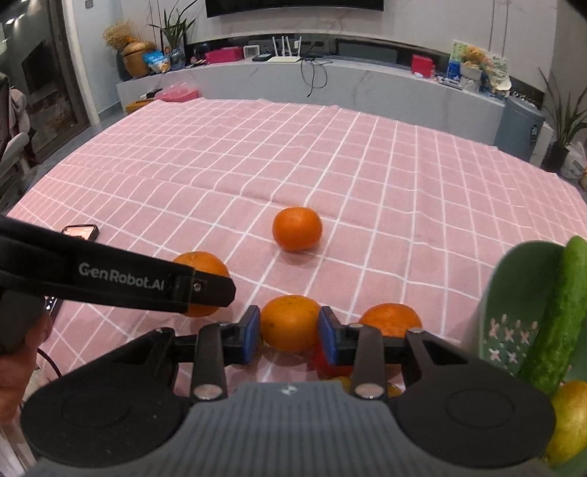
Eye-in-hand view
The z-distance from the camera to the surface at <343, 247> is 248 millimetres.
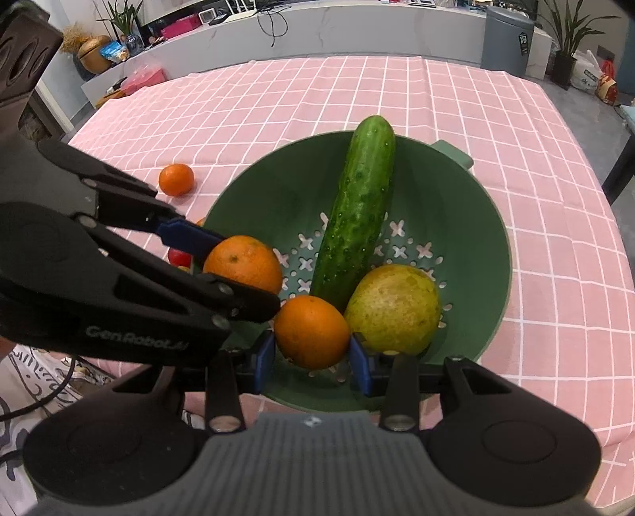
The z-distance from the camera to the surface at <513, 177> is 263 millimetres.
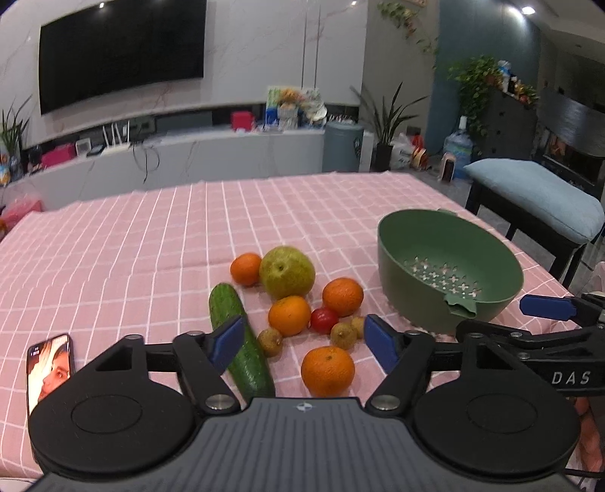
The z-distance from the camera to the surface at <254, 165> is 1730 millimetres.
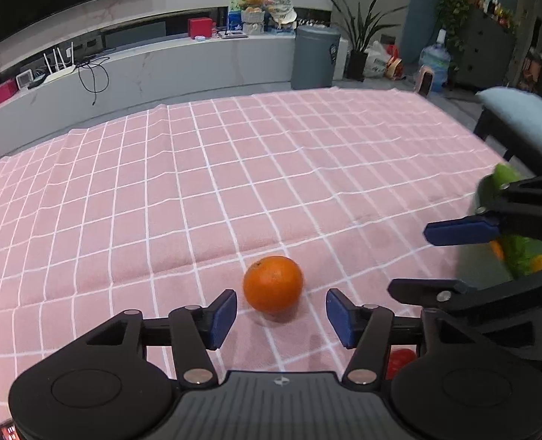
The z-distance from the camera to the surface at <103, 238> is 239 millimetres.
